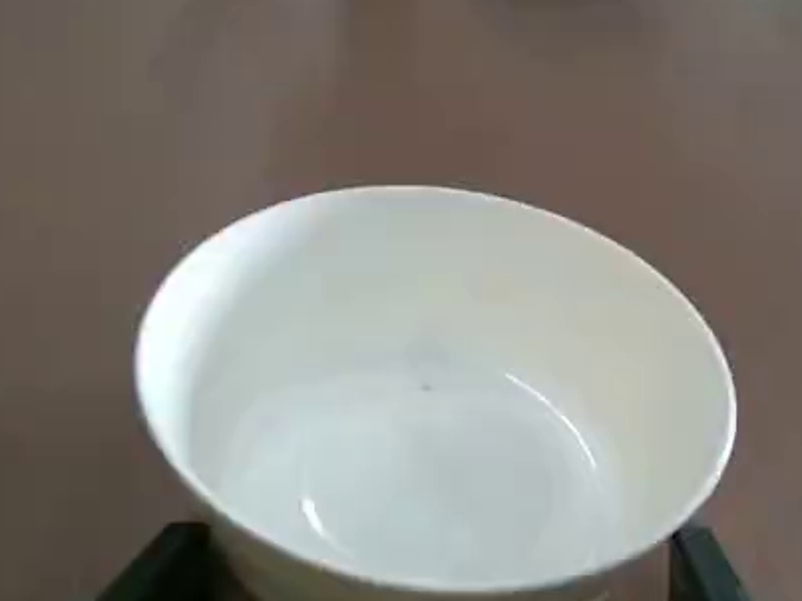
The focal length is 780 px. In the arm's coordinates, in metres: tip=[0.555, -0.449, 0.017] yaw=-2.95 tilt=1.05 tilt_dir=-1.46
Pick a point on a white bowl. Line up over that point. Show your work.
White bowl: pixel (434, 393)
Going straight down, the gripper lands at: (437, 573)
Error right in the image ≈ -0.004 m
Error up in the image ≈ 0.047 m
Image right, in the arm's axes = (cos(yaw), sin(yaw)) = (cos(-2.95), sin(-2.95)) = (-0.982, -0.190)
Image up, in the arm's axes = (-sin(yaw), cos(yaw)) = (0.190, -0.982)
Move = error right × image right + error up × image up = -0.004 × (-0.982, -0.190) + 0.047 × (0.190, -0.982) = (0.013, -0.045) m
New position = tip + move = (0.555, -0.449) + (0.013, -0.045) = (0.568, -0.494) m
Distance to move = √(0.013² + (-0.045)²) = 0.047 m
Lined up before moving (within 0.02 m)? 0.047 ≥ 0.02, so no
